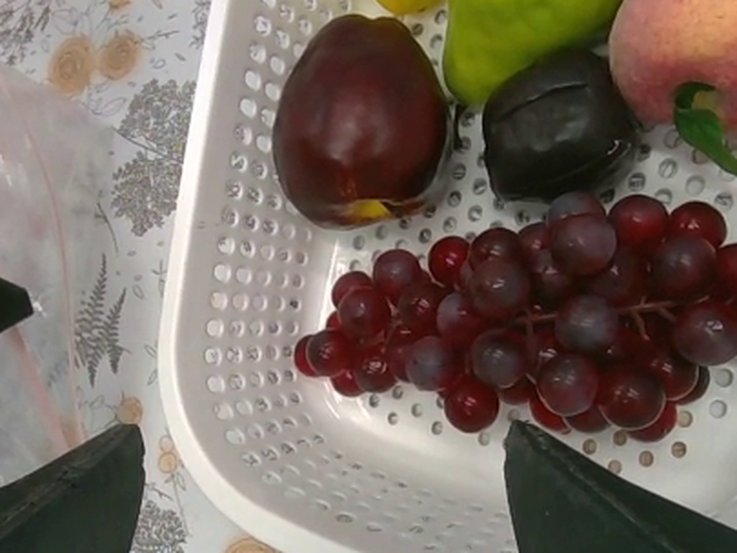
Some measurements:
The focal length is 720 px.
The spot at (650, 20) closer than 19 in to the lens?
yes
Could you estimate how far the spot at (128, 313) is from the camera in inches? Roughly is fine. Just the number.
16
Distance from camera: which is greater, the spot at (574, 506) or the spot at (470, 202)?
spot at (470, 202)
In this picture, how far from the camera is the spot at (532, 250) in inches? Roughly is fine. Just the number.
10
